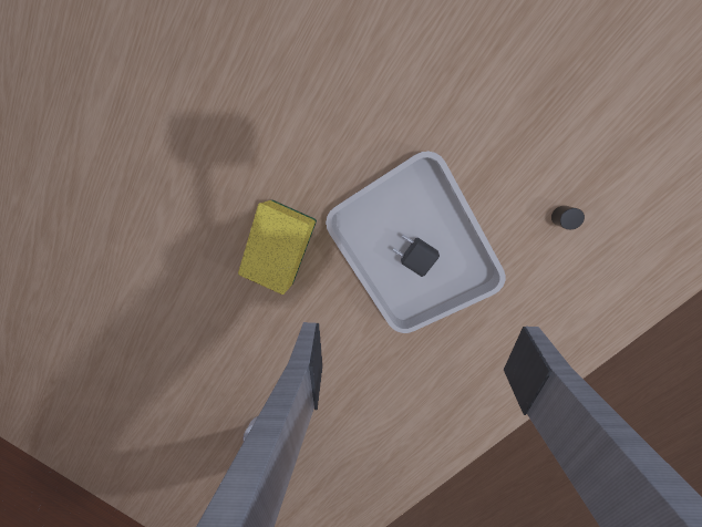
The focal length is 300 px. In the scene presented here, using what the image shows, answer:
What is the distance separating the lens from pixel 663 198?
1.009 ft

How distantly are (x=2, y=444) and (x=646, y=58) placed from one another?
45.83 inches

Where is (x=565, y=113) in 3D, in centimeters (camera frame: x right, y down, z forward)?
(21.0, -14.7, 29.8)

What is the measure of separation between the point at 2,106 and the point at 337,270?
0.476m

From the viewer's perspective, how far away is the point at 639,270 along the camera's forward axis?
1.091ft

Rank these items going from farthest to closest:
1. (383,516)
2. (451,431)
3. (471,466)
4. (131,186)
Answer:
(471,466)
(383,516)
(451,431)
(131,186)

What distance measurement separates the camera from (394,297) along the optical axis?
15.15 inches

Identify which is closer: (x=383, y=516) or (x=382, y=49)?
(x=382, y=49)

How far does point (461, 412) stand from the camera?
42.7cm

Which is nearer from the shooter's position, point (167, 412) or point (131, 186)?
point (131, 186)

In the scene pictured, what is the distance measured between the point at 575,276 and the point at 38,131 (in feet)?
2.246

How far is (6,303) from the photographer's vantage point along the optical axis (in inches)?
19.69

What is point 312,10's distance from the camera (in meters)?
0.305

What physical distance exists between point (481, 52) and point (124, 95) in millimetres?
400

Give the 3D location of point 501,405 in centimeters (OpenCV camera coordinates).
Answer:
(20.3, 19.3, 41.3)

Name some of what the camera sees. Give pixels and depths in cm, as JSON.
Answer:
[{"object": "sponge", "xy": [276, 246], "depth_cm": 35.2}, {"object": "cylinder", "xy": [568, 217], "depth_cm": 30.8}, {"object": "charger", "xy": [417, 256], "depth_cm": 33.9}, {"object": "tray", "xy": [425, 219], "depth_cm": 34.9}]

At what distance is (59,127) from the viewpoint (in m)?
0.388

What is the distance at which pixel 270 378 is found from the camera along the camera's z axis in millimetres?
462
